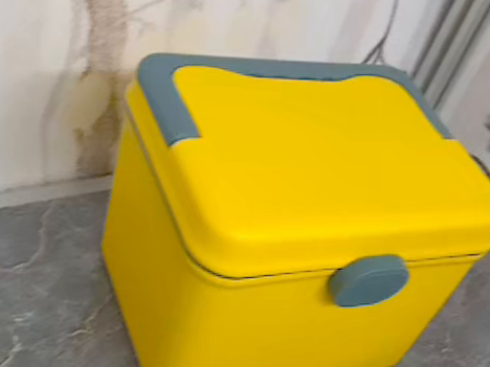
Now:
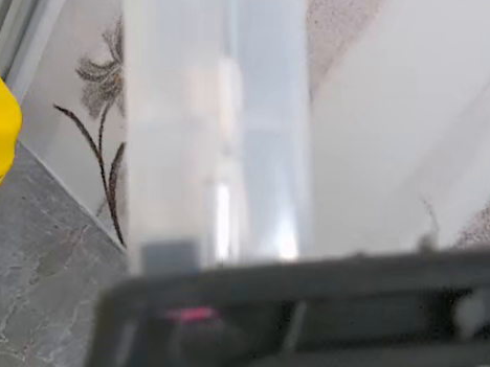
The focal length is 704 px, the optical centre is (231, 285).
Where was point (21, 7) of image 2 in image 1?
[444, 75]
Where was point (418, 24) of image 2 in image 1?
out of view
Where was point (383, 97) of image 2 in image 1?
out of view
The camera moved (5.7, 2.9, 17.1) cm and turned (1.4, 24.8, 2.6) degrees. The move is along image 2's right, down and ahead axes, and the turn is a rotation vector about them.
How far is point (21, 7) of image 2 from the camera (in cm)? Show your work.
Same point in image 1: (444, 75)
Lens distortion: small, but non-square pixels can throw off triangulation
Depth ≈ 58.5 cm
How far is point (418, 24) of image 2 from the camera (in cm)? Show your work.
Same point in image 1: out of view, so can't triangulate
Depth ≈ 46.1 cm
